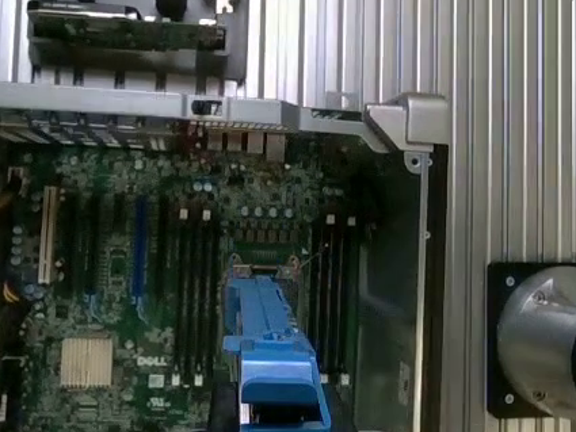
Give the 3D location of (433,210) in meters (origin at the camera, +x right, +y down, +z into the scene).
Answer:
(0.100, -0.004, 0.383)

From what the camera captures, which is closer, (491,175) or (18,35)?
(18,35)

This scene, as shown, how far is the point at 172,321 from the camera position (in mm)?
488

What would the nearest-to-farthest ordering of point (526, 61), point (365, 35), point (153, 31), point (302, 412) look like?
point (302, 412) → point (153, 31) → point (365, 35) → point (526, 61)

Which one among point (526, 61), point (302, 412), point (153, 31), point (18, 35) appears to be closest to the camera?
point (302, 412)

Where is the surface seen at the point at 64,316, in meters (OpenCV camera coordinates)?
(-0.202, 0.091, 0.468)

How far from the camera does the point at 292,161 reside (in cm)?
51.1

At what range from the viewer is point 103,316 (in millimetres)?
475

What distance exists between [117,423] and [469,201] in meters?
0.410

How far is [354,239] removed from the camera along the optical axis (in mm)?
521

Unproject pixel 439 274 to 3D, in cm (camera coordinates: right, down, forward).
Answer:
(10.3, 4.0, 38.1)

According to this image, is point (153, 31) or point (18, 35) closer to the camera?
point (153, 31)

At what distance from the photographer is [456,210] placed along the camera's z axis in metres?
0.569

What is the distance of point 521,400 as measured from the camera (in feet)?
1.907

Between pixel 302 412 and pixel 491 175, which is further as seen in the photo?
pixel 491 175

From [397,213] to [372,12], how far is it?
234 millimetres

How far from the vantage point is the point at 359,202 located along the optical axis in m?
0.517

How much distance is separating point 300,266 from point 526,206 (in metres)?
0.257

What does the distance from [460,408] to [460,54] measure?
1.197 feet

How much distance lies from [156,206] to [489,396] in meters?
0.393

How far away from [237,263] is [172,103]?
200 mm

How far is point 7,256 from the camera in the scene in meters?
0.454

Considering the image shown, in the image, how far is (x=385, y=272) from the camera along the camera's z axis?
465 mm
